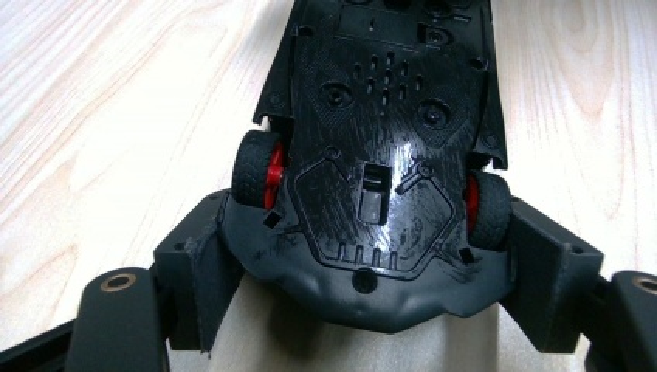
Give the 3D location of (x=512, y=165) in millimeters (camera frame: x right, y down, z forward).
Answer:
(67, -8, 122)

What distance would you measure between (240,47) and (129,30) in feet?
0.192

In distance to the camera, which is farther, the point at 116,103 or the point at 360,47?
the point at 116,103

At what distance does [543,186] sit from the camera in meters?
0.117

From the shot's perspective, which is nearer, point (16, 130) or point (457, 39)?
point (457, 39)

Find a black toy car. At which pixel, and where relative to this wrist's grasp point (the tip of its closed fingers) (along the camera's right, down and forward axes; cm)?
(380, 117), offset (0.3, -2.4, -3.3)

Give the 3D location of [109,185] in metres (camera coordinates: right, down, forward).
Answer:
(-0.080, 0.000, 0.122)

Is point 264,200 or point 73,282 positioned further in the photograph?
point 73,282

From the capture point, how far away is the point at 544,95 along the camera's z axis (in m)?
0.137

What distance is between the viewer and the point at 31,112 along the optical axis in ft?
0.457

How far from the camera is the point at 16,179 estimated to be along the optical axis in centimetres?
12.4

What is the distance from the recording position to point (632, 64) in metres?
0.145

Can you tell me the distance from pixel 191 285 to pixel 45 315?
0.074 meters

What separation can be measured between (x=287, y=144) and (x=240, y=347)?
0.194ft

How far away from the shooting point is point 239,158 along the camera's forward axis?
2.95 inches

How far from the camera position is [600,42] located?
0.152 meters

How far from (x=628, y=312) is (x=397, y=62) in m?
0.069

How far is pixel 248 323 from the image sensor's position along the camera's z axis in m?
0.098
